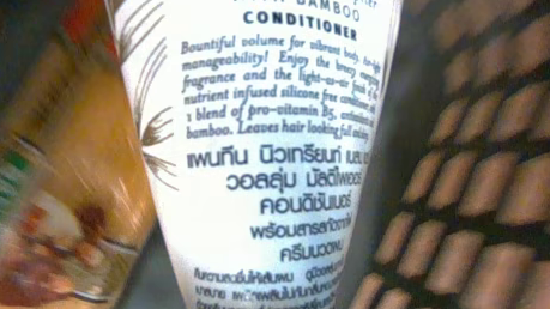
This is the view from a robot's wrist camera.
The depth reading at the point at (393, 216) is 0.21 m.
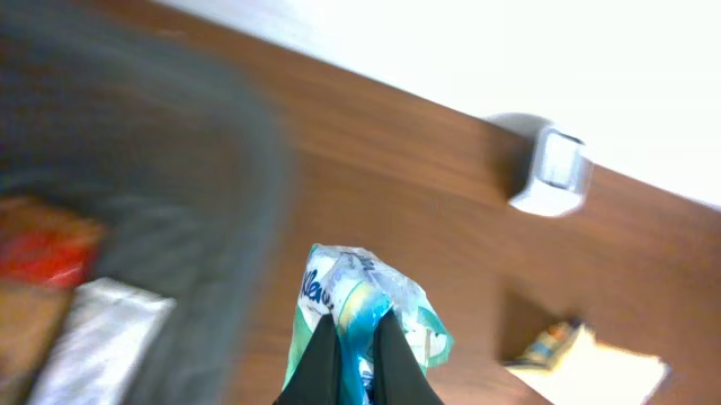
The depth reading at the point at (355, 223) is 0.51 m.
